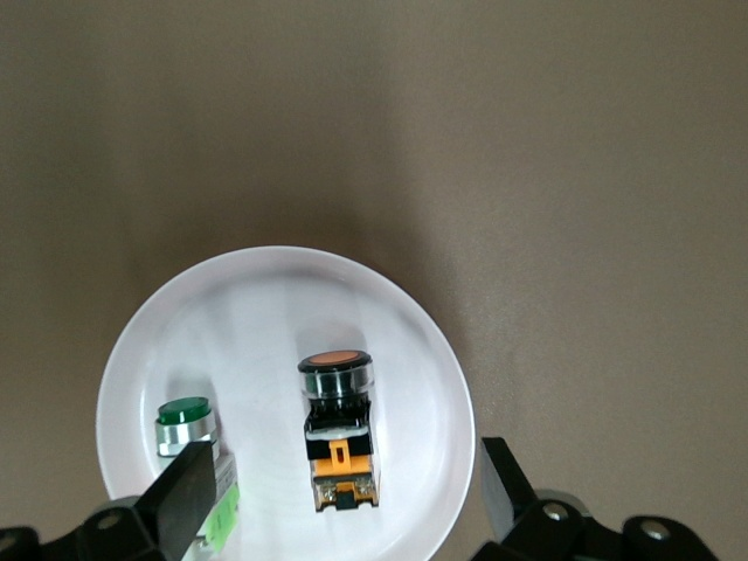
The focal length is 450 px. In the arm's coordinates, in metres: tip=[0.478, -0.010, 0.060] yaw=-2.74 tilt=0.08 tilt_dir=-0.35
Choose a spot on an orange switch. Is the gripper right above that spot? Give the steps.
Orange switch: pixel (340, 430)
Where the gripper would land: (356, 412)
Offset right in the image ≈ -0.006 m
Offset up in the image ≈ -0.007 m
Image right, in the arm's axes = (cos(yaw), sin(yaw)) = (cos(-2.74), sin(-2.74)) = (-0.920, -0.391)
Image up, in the arm's axes = (-sin(yaw), cos(yaw)) = (0.391, -0.920)
Move = offset right × image right + offset up × image up = -0.006 × (-0.920, -0.391) + (-0.007) × (0.391, -0.920) = (0.003, 0.009) m
New position = tip + move = (0.478, -0.010) + (0.003, 0.009) = (0.481, -0.001) m
Distance to move = √(0.003² + 0.009²) = 0.009 m
Lined up (within 0.02 m)? 0.009 < 0.02, so yes
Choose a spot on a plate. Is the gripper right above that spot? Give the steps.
Plate: pixel (281, 269)
Where the gripper would land: (356, 412)
Offset right in the image ≈ -0.039 m
Offset up in the image ≈ 0.062 m
Image right, in the arm's axes = (cos(yaw), sin(yaw)) = (cos(-2.74), sin(-2.74)) = (-0.920, -0.391)
Image up, in the arm's axes = (-sin(yaw), cos(yaw)) = (0.391, -0.920)
Move = offset right × image right + offset up × image up = -0.039 × (-0.920, -0.391) + 0.062 × (0.391, -0.920) = (0.060, -0.042) m
New position = tip + move = (0.478, -0.010) + (0.060, -0.042) = (0.538, -0.052) m
Distance to move = √(0.060² + (-0.042)²) = 0.073 m
Lined up (within 0.02 m)? 0.073 ≥ 0.02, so no
